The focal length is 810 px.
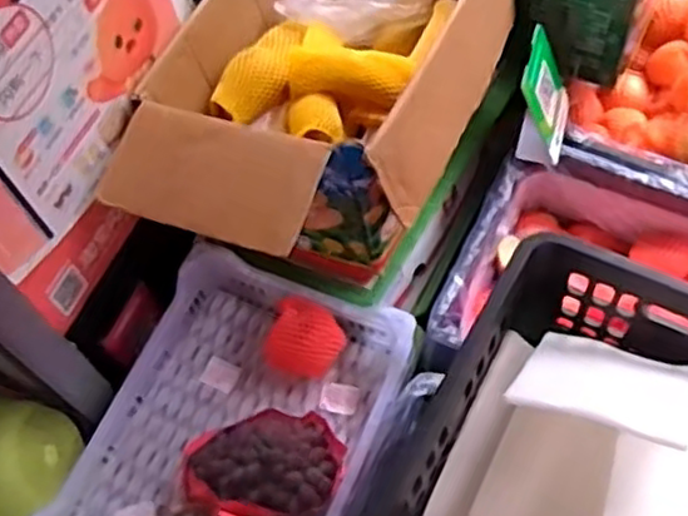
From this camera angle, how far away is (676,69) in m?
1.234

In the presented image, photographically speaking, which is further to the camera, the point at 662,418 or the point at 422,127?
the point at 422,127

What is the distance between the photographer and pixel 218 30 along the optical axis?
3.620 feet

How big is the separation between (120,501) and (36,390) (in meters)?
0.179

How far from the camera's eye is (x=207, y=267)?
111.7 centimetres

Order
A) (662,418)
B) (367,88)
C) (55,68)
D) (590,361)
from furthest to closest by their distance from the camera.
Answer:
(367,88) → (55,68) → (590,361) → (662,418)

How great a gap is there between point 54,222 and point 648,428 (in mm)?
671

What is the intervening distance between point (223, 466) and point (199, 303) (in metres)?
0.254

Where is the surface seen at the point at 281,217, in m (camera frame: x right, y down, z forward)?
(-0.065, -0.042, 0.845)

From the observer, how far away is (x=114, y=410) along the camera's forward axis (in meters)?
1.049

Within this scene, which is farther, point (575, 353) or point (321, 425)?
point (321, 425)

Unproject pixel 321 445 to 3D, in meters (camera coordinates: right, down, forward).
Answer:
(-0.027, 0.223, 0.961)

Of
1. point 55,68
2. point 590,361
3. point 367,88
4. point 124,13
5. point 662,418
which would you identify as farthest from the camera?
point 367,88

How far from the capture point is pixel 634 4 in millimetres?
1075

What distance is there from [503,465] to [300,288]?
18.07 inches

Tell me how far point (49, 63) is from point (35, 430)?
0.453 m

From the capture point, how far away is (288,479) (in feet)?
3.028

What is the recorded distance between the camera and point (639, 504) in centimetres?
67.1

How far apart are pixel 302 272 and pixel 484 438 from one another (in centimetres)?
41.8

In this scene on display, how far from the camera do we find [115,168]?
951 millimetres

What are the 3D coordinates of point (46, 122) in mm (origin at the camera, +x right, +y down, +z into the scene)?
(-320, -146, 879)

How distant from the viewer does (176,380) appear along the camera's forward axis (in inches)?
43.83

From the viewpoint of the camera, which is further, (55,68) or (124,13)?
(124,13)
